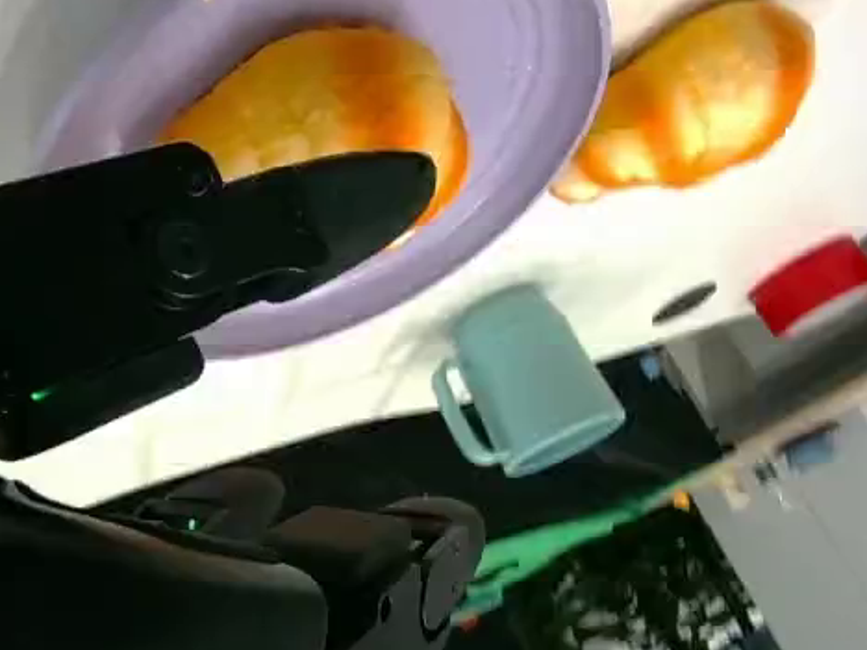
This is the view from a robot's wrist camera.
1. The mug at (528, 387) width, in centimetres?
The mug at (528, 387): about 9.4 cm.
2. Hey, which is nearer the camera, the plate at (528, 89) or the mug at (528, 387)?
The closer one is the plate.
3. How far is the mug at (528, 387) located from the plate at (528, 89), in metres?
It comes to 0.189 m.
